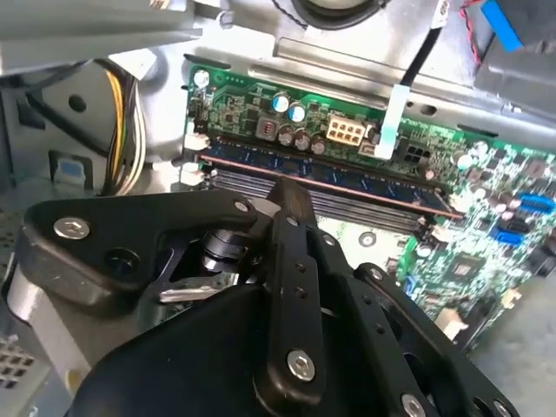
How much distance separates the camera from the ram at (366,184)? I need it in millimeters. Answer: 178 mm.
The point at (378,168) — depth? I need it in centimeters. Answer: 19.8 cm.
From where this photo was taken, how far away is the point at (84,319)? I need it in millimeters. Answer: 65 mm.
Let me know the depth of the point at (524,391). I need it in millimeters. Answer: 225 mm.
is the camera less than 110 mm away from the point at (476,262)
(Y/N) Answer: N.
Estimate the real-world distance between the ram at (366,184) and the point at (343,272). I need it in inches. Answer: 3.3 in.
